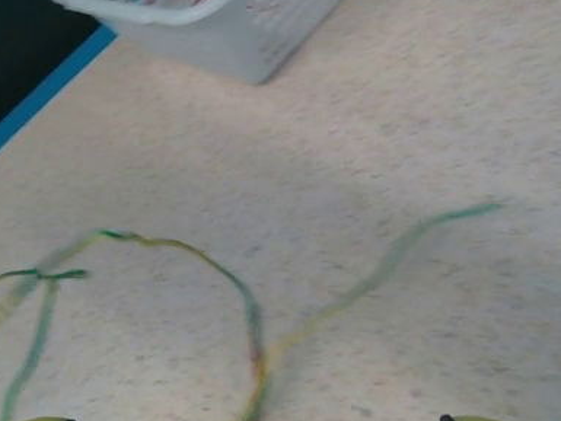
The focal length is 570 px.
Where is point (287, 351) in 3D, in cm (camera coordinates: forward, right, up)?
(32.4, 0.4, -8.1)

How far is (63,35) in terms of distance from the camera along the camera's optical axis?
706mm

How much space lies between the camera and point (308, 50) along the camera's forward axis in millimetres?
496

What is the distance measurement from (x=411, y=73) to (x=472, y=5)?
0.078m

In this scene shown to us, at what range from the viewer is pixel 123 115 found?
0.557 m

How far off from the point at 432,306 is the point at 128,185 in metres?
0.283

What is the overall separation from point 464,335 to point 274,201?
0.534 feet

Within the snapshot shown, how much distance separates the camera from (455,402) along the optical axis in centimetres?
27.2

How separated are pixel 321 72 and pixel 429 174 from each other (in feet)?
0.498

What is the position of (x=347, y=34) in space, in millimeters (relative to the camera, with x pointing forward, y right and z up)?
(488, 56, 148)

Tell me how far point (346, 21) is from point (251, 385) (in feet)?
1.068

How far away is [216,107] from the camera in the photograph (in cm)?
50.0

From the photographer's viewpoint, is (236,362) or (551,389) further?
(236,362)

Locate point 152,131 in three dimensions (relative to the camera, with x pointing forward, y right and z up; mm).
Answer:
(517, -117, 71)

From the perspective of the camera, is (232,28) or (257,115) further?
(257,115)

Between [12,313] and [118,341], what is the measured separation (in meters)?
0.123

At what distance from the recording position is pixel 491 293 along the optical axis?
299mm

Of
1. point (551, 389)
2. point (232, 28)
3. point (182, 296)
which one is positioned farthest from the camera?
point (232, 28)

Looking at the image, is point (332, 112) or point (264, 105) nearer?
point (332, 112)

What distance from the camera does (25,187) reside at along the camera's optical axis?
21.71 inches

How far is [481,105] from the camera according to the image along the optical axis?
380 millimetres

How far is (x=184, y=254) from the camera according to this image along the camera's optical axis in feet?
1.328

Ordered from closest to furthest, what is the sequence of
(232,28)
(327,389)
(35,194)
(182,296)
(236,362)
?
(327,389), (236,362), (182,296), (232,28), (35,194)
